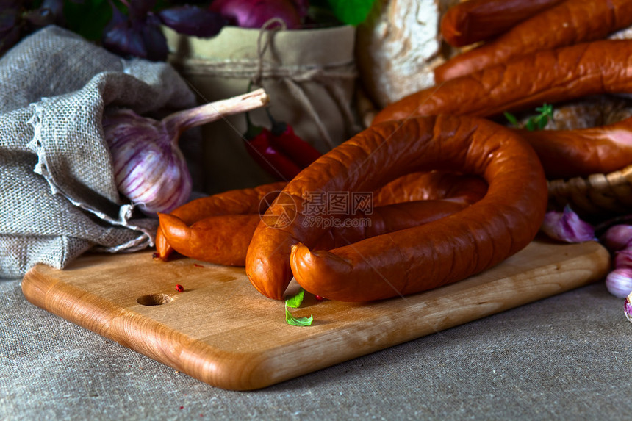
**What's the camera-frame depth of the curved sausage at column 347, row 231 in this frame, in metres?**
0.544

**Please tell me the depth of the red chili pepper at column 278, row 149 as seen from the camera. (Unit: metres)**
0.705

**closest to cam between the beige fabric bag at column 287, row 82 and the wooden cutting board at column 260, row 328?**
wooden cutting board

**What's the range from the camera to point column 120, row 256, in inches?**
23.3

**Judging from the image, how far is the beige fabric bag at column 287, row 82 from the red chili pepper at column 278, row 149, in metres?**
0.054

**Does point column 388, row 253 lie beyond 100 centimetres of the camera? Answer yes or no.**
No

